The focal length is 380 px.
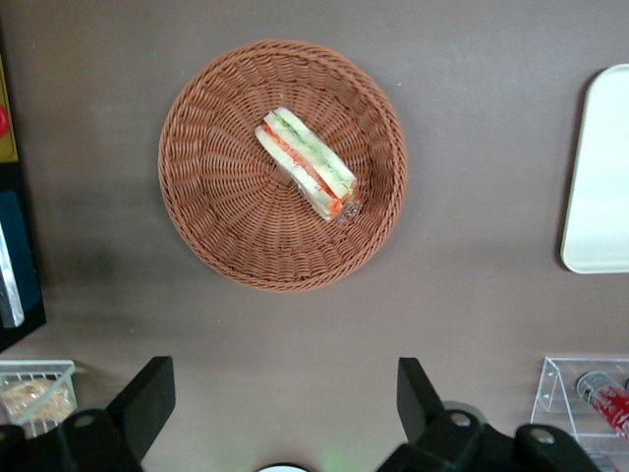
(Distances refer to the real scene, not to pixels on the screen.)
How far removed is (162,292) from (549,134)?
0.57 m

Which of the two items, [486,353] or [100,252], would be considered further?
[486,353]

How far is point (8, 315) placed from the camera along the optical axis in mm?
439

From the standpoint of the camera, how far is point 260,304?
558mm

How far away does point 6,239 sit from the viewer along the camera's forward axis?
0.45 m

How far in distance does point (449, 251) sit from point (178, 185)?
36.9 centimetres

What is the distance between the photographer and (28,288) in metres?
0.49

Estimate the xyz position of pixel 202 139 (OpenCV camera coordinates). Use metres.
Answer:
(-0.144, -0.128, 0.478)

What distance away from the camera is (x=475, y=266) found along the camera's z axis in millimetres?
535

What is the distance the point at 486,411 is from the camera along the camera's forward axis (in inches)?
23.97

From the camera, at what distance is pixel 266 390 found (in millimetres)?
604

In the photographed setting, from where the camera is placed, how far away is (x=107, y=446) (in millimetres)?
91

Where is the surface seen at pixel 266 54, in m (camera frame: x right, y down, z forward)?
(-0.055, -0.203, 0.414)

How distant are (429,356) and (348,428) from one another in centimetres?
18.4

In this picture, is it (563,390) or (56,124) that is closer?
(56,124)

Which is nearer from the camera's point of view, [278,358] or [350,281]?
[350,281]

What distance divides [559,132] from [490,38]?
0.481ft

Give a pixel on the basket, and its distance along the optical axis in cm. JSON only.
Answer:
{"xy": [226, 247], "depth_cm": 50.0}
